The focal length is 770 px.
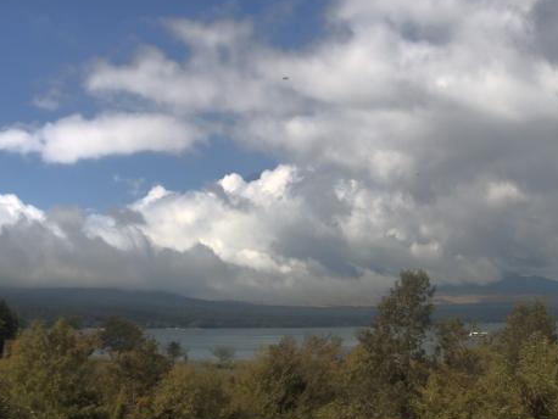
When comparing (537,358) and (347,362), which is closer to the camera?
(537,358)

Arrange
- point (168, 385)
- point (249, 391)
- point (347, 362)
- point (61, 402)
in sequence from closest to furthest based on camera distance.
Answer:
point (61, 402) < point (168, 385) < point (249, 391) < point (347, 362)

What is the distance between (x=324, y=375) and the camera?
35370mm

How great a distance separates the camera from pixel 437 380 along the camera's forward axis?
27.2 meters

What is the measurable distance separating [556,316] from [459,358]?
13566 millimetres

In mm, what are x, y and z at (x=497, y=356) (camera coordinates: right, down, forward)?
(4304, 2894, 15120)

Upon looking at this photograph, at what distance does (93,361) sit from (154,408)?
40.6 ft

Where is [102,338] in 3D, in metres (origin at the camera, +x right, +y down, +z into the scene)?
(-14.39, 10.52, 62.55)

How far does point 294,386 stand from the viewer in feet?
110

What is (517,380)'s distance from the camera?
1216 centimetres

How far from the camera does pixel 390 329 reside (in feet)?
113

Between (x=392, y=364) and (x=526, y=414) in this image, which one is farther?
(x=392, y=364)

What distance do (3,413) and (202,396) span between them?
1516 cm

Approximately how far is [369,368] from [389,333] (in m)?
1.82

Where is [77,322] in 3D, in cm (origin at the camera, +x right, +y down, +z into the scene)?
(-1481, 829, 5620)

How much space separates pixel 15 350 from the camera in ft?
109

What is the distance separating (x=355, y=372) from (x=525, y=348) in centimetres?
2295

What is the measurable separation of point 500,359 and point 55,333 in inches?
970

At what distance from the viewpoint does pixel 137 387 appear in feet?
109

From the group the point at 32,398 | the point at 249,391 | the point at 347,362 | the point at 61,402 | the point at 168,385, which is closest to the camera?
the point at 32,398

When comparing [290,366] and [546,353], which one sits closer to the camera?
[546,353]

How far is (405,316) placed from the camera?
113 ft

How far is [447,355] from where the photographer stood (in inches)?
1371
